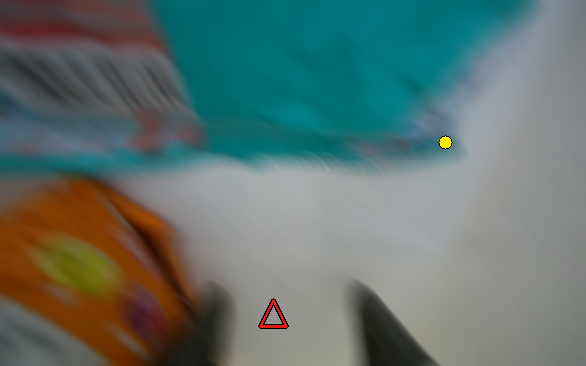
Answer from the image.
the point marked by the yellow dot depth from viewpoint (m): 0.067
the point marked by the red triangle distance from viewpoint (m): 0.111
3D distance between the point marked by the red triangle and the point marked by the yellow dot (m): 0.108
